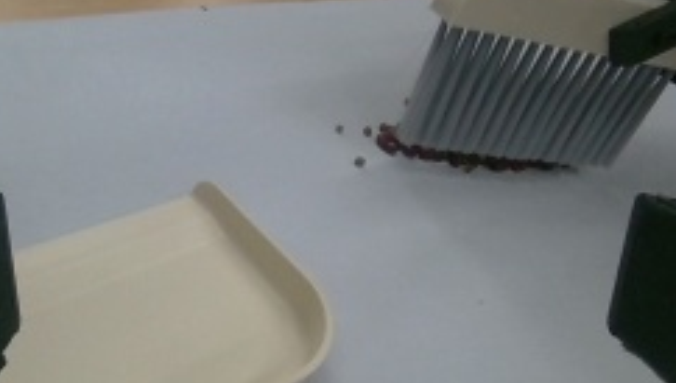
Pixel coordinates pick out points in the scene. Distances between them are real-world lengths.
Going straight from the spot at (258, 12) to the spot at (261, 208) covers 23.3 cm.
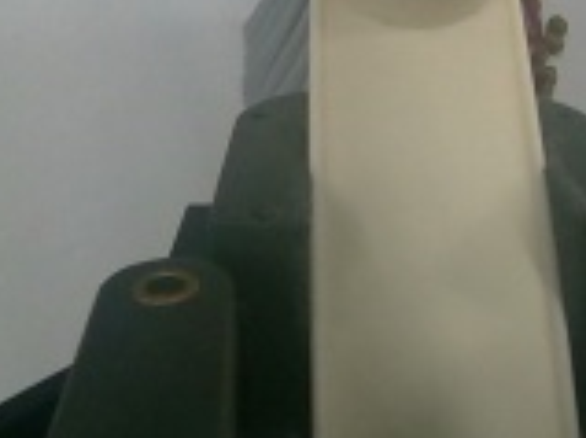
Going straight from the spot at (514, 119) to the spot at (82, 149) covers 12.8 cm.
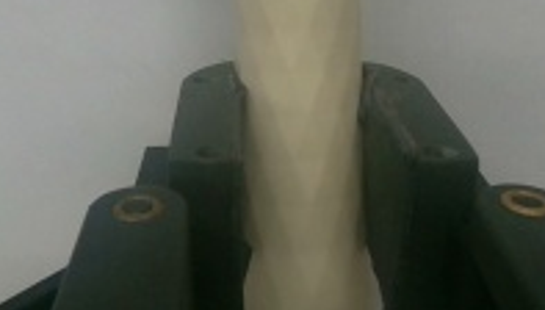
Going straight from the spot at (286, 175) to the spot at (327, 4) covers 2.7 cm.
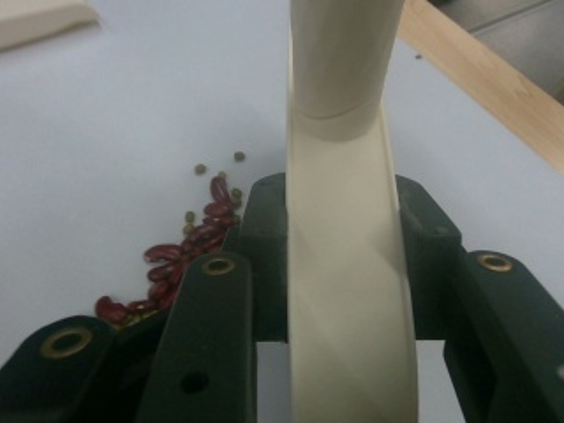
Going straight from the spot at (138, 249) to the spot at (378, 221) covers 12.5 cm.
